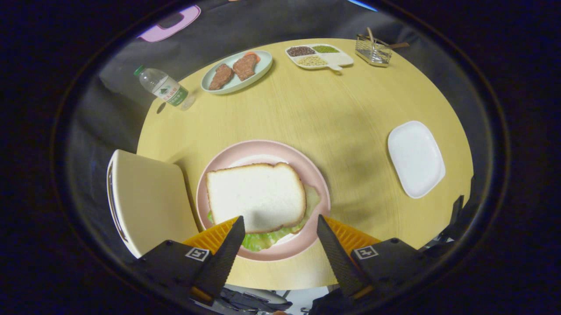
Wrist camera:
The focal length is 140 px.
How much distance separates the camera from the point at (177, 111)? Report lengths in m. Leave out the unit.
0.338

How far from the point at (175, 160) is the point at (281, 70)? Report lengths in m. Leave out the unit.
0.378

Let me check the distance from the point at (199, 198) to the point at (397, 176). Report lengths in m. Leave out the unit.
0.348

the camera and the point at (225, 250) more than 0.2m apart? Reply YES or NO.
NO

